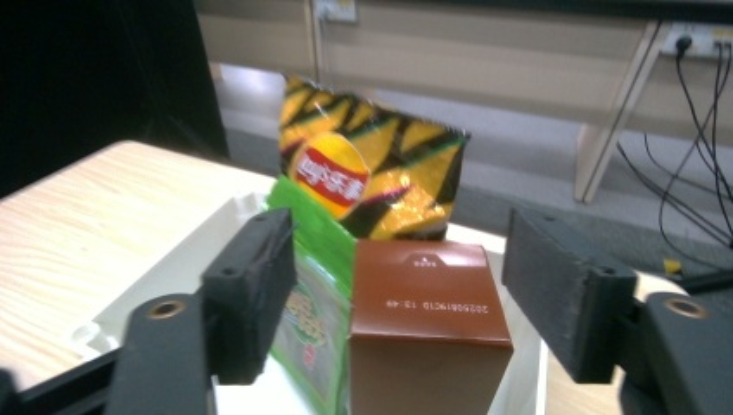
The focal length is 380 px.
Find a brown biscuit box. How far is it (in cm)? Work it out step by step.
Position in the image: (431, 350)
Edge pixels: (351, 327), (507, 327)
Size in pixels = 507 − 351 = 156 px
Real size ≈ 4.9 cm
Distance = focal length × real size / size in pixels = 380 × 4.9 / 156 = 11.9 cm
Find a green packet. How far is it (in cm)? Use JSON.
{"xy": [308, 344], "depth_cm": 26.1}
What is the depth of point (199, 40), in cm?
119.9
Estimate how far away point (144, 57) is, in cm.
126.7
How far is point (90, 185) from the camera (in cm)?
51.7
